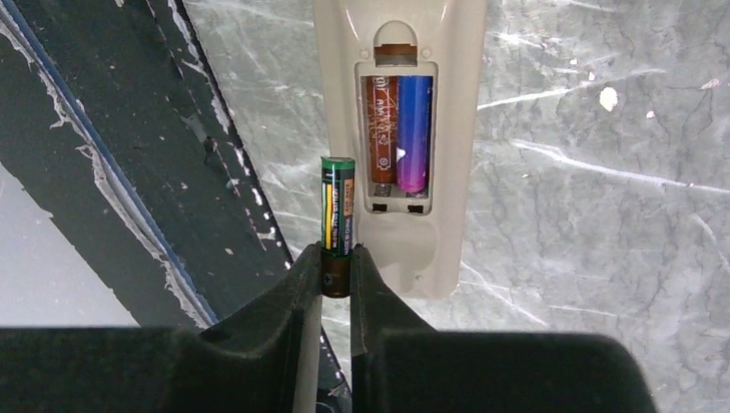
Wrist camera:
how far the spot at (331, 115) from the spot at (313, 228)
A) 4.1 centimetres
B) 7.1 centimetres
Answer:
B)
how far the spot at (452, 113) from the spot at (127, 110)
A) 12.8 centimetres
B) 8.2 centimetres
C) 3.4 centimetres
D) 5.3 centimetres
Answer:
A)
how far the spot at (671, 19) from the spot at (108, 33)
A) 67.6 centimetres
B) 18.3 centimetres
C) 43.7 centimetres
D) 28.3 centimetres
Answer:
B)
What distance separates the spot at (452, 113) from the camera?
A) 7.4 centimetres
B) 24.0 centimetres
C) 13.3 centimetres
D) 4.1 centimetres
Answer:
C)
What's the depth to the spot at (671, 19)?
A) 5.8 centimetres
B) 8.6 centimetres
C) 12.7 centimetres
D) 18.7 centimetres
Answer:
C)
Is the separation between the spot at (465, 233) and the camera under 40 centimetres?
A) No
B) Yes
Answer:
B)
